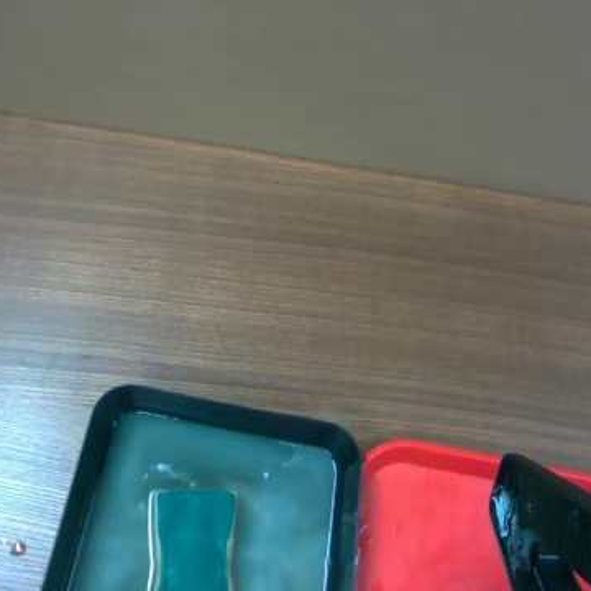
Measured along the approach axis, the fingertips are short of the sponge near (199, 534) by 0.169 metres.
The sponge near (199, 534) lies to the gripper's left.
